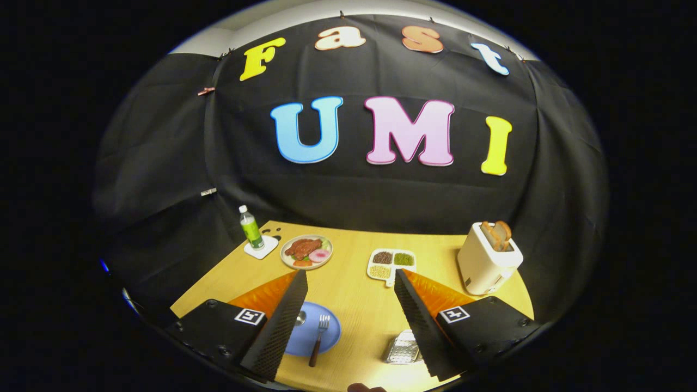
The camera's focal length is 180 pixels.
the surface at 368,307 z distance from camera:
39.6 centimetres
nearest to cam (the blue plate seen at 329,332|the surface at 234,273):
the blue plate seen at 329,332
the surface at 231,215 camera distance:
93.0 centimetres
depth to the surface at 215,154:
77.5 centimetres
which farther the surface at 362,309 or the surface at 460,217:
the surface at 460,217
distance from camera to the surface at 251,106:
64.9 centimetres
estimated 3D distance, the blue plate seen at 329,332 to the surface at 215,154:
110.6 centimetres
